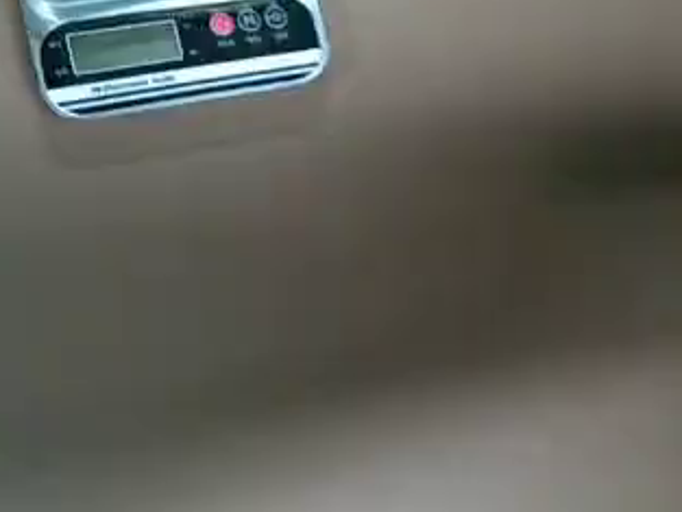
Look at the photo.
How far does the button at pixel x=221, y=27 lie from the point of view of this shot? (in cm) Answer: 45.8 cm
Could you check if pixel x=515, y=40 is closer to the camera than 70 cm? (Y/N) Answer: Y
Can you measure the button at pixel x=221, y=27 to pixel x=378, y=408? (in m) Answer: 0.217 m
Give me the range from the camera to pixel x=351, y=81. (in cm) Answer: 48.5 cm
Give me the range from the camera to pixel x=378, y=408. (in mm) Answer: 453 mm
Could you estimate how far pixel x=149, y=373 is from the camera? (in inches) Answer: 17.3 in
